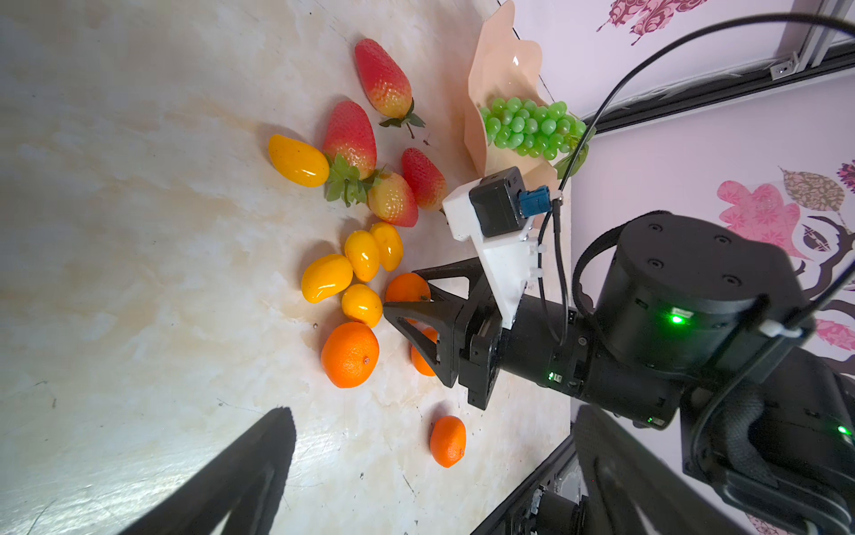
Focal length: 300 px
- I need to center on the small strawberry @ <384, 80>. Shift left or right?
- Left.
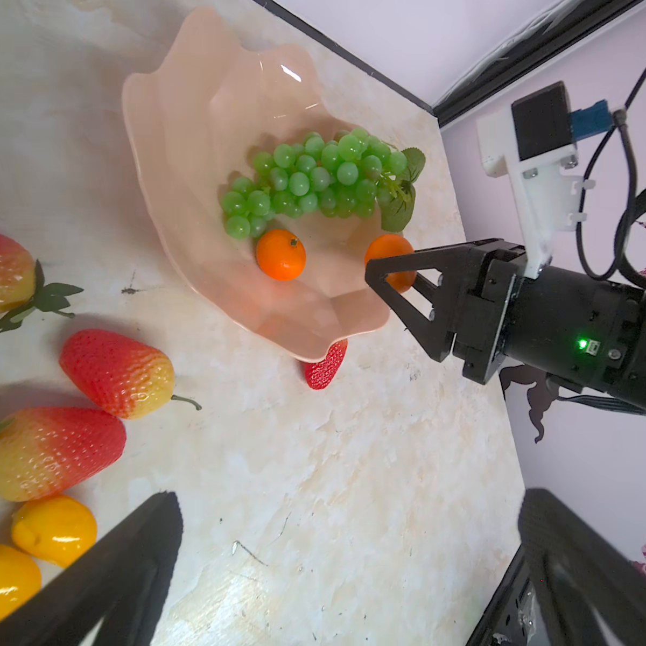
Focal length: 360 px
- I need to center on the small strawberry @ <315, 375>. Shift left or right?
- Left.
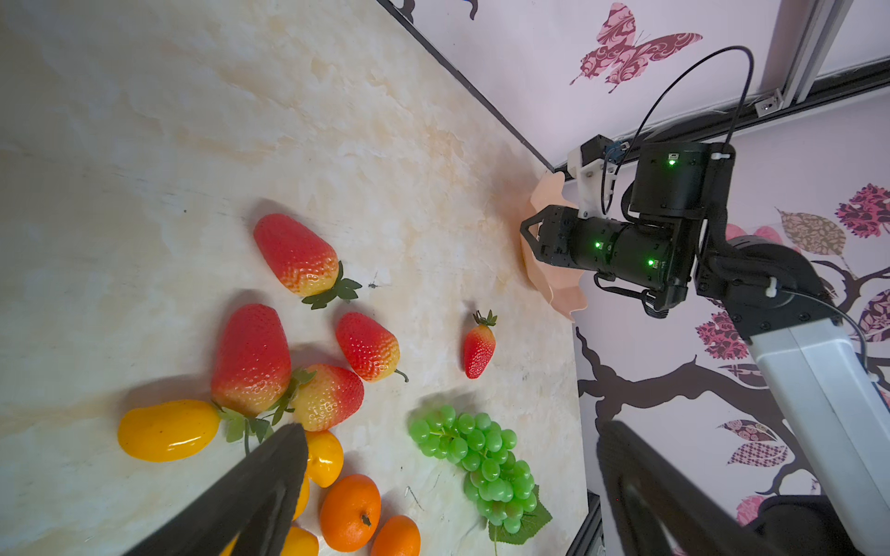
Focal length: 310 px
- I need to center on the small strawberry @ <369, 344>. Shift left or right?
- Left.
